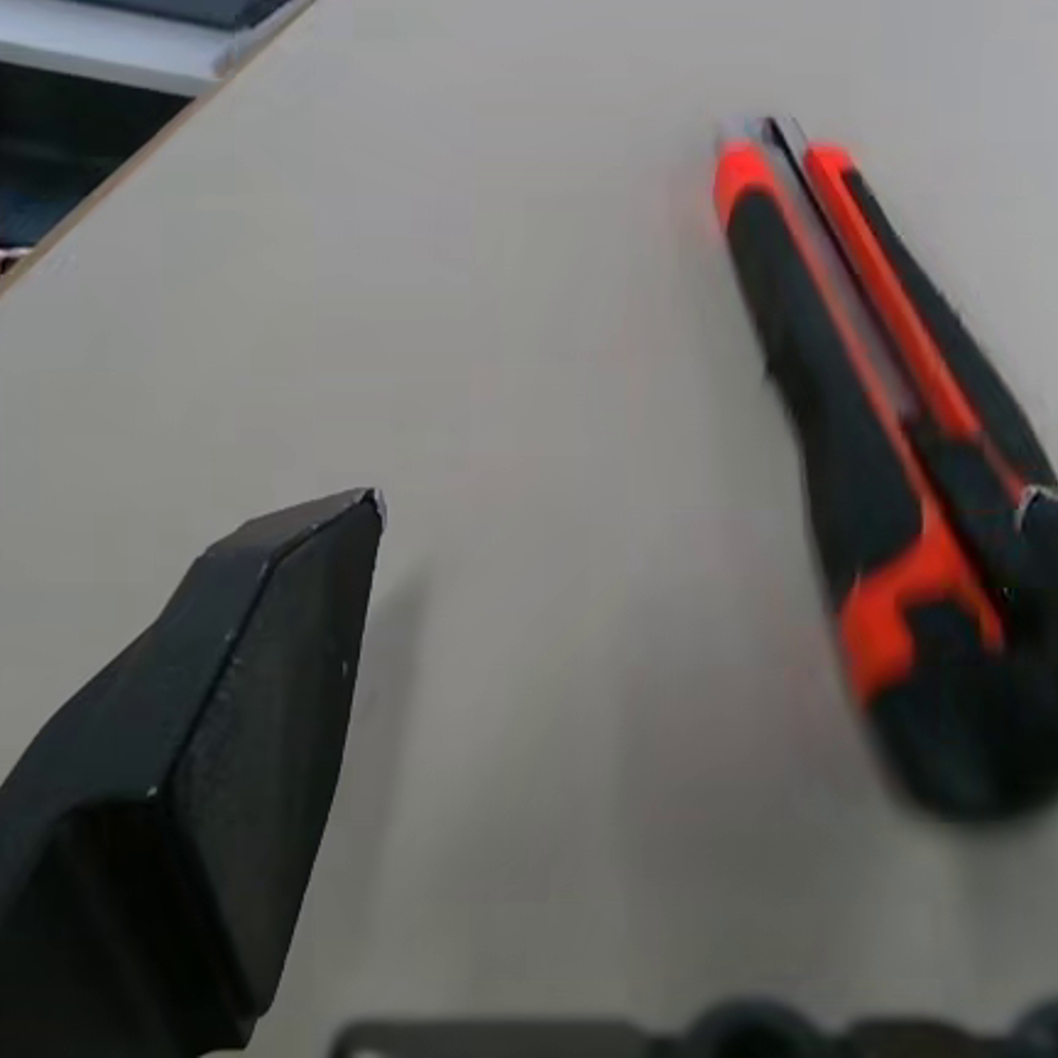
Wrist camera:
Measured side to side, is the orange-black utility knife near (924,456) larger than 4.6 centimetres?
no

How far into the scene is the orange-black utility knife near (924,456), counting from the camera, in centimetres? No need to be exact. Just the number.
14

